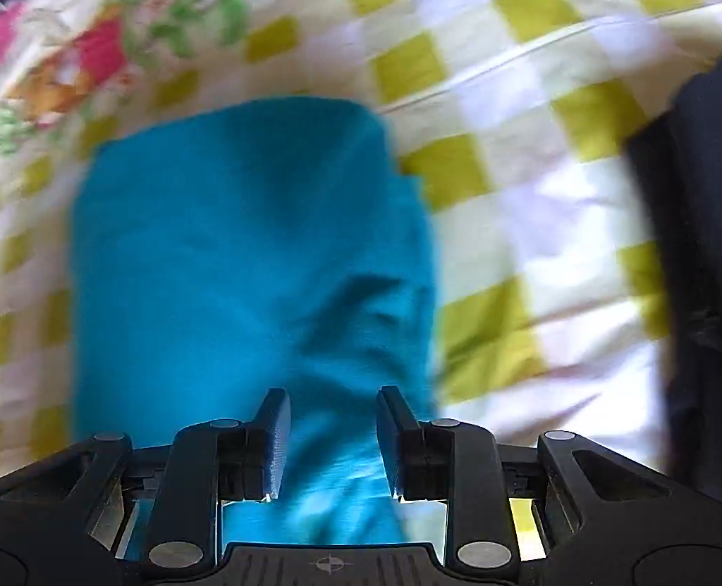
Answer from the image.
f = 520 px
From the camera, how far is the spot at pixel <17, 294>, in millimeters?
Roughly 444 millimeters
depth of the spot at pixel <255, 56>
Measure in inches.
Roughly 17.6 inches
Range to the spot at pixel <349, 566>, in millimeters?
Roughly 57 millimeters
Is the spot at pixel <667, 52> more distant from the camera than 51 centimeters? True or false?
False
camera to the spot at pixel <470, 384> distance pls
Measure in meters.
Roughly 0.262 meters
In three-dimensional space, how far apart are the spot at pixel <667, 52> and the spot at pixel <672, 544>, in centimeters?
Roughly 34.3 centimeters
